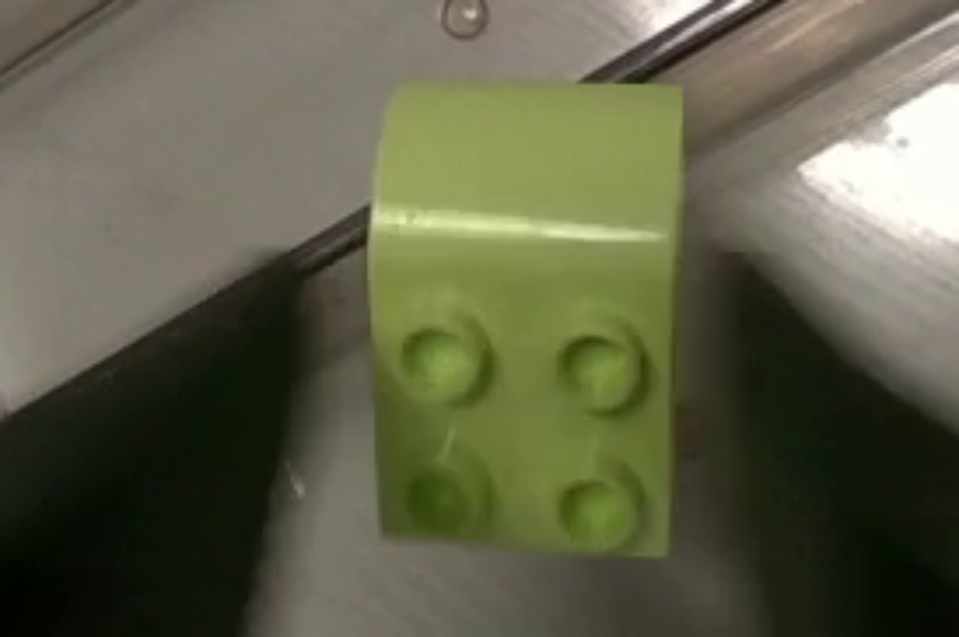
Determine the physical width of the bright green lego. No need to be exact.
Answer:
about 3 centimetres
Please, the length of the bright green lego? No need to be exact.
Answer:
about 5 centimetres
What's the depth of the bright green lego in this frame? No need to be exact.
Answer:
about 13 centimetres
